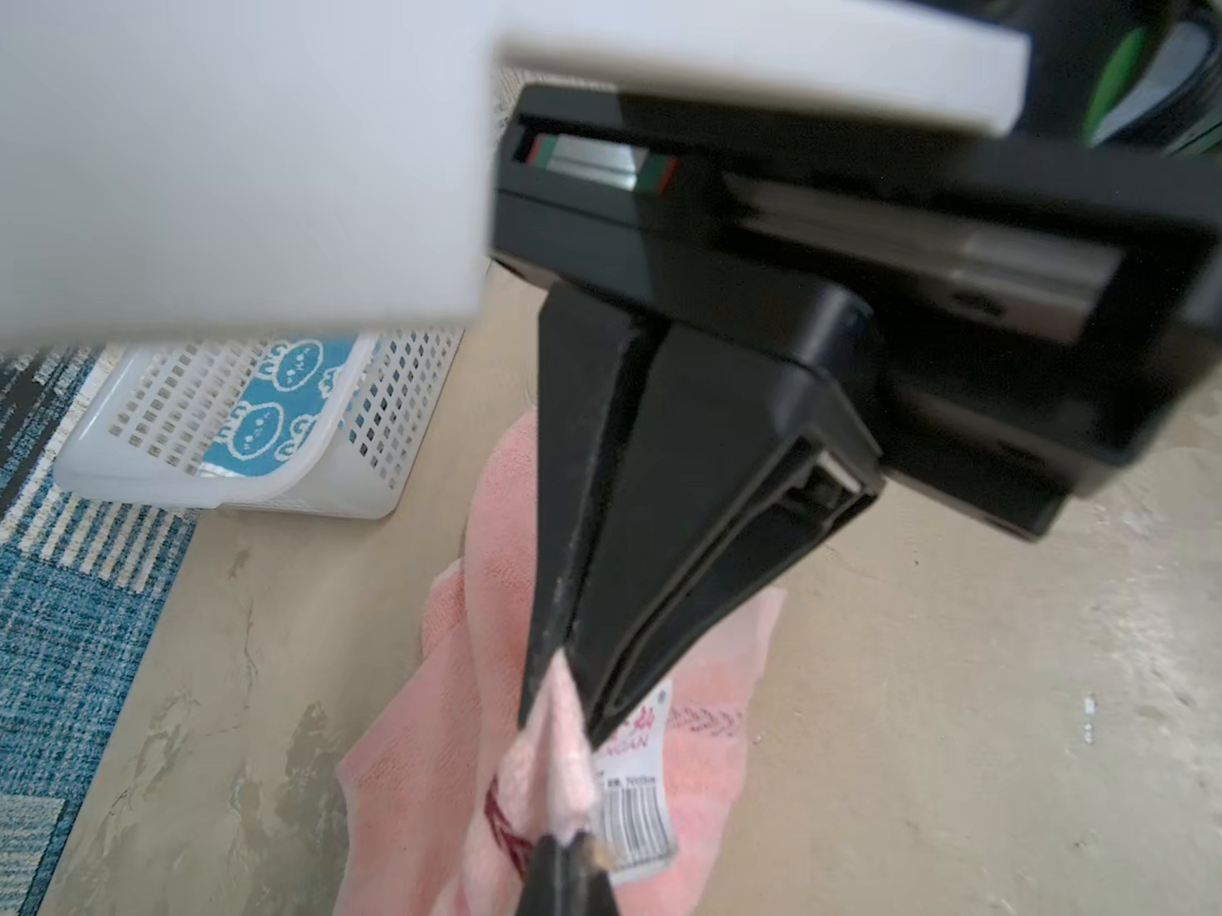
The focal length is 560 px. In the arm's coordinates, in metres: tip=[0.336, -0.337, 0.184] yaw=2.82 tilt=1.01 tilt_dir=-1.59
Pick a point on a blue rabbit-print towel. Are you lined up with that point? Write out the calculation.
Blue rabbit-print towel: at (274, 415)
Spot straight below the gripper: (563, 807)
Error right in the picture ~ -0.317 m
Error up in the picture ~ 0.253 m
Picture right, in the arm's axes = (cos(yaw), sin(yaw)) = (cos(2.82), sin(2.82)) = (-0.949, 0.316)
Picture up, in the arm's axes = (-sin(yaw), cos(yaw)) = (-0.316, -0.949)
Move = error right * picture right + error up * picture up = -0.317 * (-0.949, 0.316) + 0.253 * (-0.316, -0.949) = (0.221, -0.340) m
New position = tip + move = (0.336, -0.337) + (0.221, -0.340) = (0.557, -0.677) m
Distance to move = sqrt(0.221**2 + (-0.340)**2) = 0.406 m
Lined up (within 0.02 m)? 0.406 >= 0.02, so no
